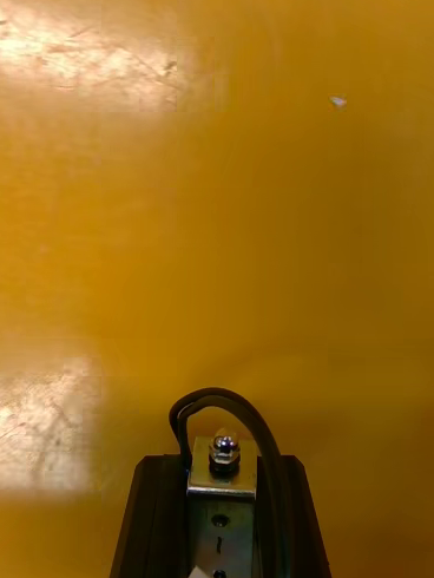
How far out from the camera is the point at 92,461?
0.375ft

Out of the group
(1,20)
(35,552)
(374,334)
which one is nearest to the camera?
(1,20)

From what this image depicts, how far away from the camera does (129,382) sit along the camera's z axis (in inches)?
4.19

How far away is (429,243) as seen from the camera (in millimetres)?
96

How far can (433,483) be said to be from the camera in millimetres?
120

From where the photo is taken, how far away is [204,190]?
0.091m

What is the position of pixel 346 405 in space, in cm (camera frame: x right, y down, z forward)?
(3.0, 2.7, 11.1)

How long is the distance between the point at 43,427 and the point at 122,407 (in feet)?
0.063

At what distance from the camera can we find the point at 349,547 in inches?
5.03

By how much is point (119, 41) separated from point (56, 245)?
1.62 inches

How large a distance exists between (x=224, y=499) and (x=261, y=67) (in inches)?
3.27

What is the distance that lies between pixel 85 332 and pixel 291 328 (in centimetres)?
4.5

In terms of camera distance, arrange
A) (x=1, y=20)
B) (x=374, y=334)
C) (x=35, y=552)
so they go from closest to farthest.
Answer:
1. (x=1, y=20)
2. (x=374, y=334)
3. (x=35, y=552)

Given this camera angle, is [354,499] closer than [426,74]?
No

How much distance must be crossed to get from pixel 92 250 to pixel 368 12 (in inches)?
2.73

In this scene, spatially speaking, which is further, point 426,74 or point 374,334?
point 374,334

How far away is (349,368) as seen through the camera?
107 mm

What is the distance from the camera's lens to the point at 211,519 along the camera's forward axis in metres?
0.094

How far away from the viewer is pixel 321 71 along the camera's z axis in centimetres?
8.3

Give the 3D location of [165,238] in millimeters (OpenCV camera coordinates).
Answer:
(-10, -10, 94)

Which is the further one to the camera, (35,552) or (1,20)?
(35,552)

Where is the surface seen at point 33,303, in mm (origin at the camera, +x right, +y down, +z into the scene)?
(-39, 3, 98)

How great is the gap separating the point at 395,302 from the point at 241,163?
4.6cm
